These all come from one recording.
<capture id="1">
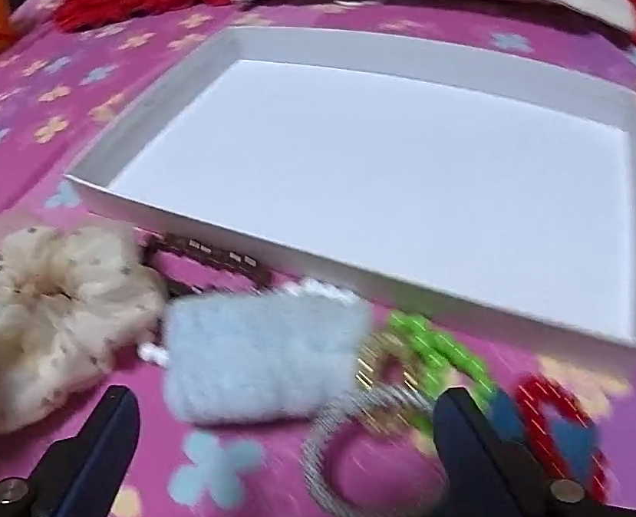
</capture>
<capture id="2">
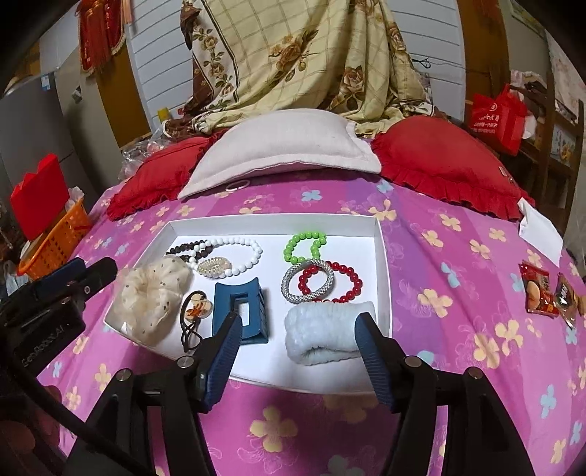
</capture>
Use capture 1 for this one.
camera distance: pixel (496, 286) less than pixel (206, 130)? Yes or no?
Yes
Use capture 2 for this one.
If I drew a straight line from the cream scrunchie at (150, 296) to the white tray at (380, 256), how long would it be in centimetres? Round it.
In the real scene, the cream scrunchie at (150, 296) and the white tray at (380, 256) are separated by 28 cm, point to point.
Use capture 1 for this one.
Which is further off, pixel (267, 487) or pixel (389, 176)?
Between pixel (389, 176) and pixel (267, 487), the one that lies farther from the camera is pixel (389, 176).
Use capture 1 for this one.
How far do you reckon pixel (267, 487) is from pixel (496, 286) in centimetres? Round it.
The straight-line distance between pixel (267, 487) and pixel (496, 286) is 14 cm.
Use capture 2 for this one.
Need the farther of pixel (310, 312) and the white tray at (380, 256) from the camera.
Ranking pixel (310, 312) and the white tray at (380, 256) by depth, the farther comes out as the white tray at (380, 256).
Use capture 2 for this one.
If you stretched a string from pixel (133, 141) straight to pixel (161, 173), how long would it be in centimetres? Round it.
The straight-line distance between pixel (133, 141) and pixel (161, 173) is 102 cm.
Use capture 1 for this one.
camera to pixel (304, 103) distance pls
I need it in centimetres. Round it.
The range from the camera to pixel (304, 103) is 33 cm.
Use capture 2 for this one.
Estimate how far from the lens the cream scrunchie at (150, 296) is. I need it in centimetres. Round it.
The cream scrunchie at (150, 296) appears at a camera distance of 23 cm.
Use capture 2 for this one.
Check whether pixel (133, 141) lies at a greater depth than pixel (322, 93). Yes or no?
Yes
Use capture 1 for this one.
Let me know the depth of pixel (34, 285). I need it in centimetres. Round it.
Pixel (34, 285) lies at roughly 21 cm from the camera.
